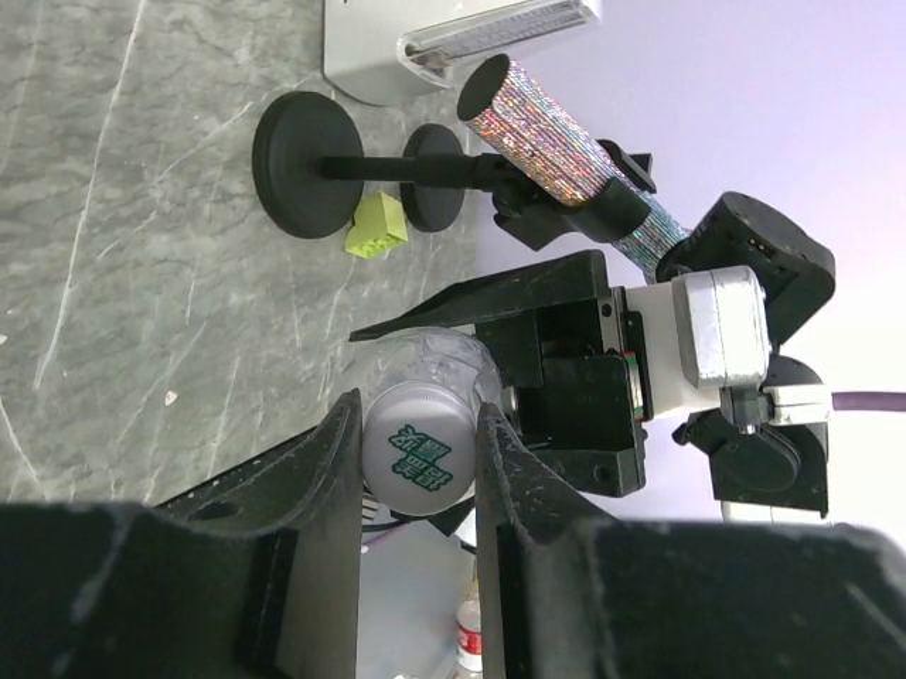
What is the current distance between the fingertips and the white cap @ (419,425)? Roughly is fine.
24 millimetres
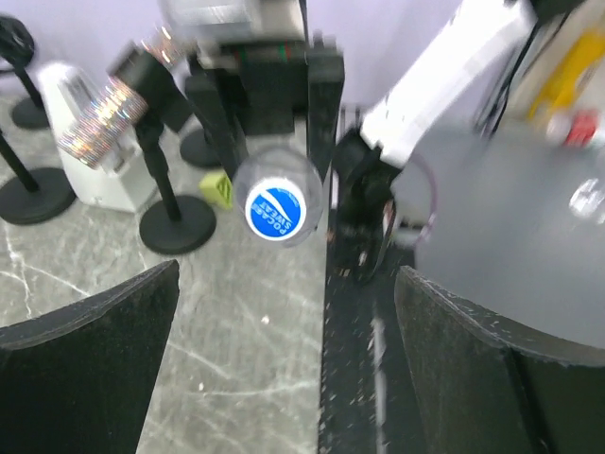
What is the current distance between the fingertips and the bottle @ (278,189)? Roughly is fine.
45 millimetres
